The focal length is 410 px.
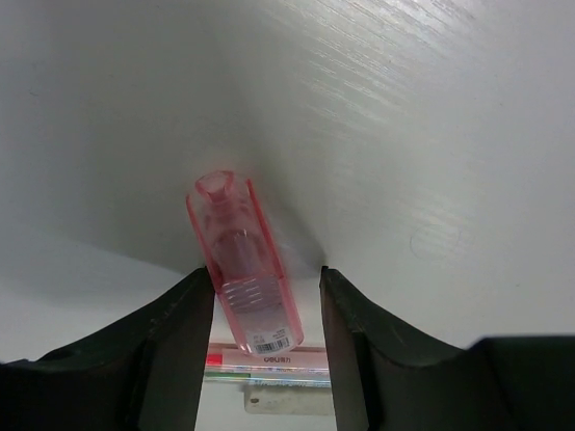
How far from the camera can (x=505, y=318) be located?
186mm

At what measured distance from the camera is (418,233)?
0.147 m

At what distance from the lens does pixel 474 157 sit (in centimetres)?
13.0

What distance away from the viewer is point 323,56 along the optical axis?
0.347ft

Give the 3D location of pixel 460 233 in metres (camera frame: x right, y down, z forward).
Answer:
(0.063, 0.007, 0.149)

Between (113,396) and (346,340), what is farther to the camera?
(346,340)

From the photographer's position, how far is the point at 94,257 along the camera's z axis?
0.451ft

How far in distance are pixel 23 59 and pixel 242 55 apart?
53mm

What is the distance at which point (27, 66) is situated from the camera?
9.9 centimetres

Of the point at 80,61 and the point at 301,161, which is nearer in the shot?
the point at 80,61

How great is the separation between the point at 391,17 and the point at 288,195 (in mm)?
58

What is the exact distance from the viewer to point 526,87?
117mm

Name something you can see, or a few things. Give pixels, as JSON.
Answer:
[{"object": "pen", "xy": [270, 362]}]

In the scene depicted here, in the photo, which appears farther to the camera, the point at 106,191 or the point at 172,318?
the point at 106,191

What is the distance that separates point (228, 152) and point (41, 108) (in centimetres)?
5.0

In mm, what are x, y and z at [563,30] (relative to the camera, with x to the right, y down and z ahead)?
(73, -49, 108)

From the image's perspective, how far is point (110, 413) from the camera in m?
0.061

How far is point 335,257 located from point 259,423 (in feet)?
0.418
